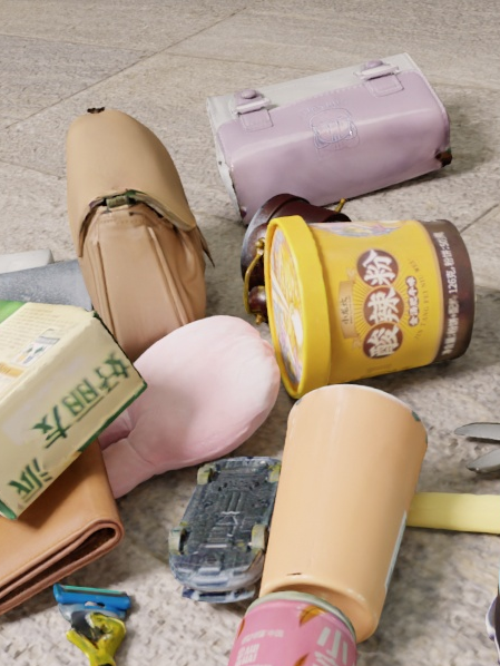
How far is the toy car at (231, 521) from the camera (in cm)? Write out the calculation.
Edges: (235, 457), (208, 603)
True span ≈ 8.4 cm
Span in pixels = √((235 − 208)² + (603 − 457)²) = 148 px
Focal length ≈ 1020 px
Distance from the camera = focal length × true span / span in pixels = 1020 × 8.4 / 148 = 57.9 cm
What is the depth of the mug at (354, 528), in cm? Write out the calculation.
Edges: (368, 387), (316, 597)
True span ≈ 11.3 cm
Span in pixels = √((368 − 316)² + (597 − 387)²) = 216 px
Distance from the camera = focal length × true span / span in pixels = 1020 × 11.3 / 216 = 53.4 cm
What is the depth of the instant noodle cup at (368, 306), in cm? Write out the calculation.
Edges: (265, 303), (473, 303)
True span ≈ 13.7 cm
Span in pixels = 473 − 265 = 208 px
Distance from the camera = focal length × true span / span in pixels = 1020 × 13.7 / 208 = 67.2 cm
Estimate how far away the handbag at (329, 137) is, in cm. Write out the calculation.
Edges: (218, 165), (447, 112)
True span ≈ 21.4 cm
Span in pixels = √((447 − 218)² + (165 − 112)²) = 235 px
Distance from the camera = focal length × true span / span in pixels = 1020 × 21.4 / 235 = 92.9 cm
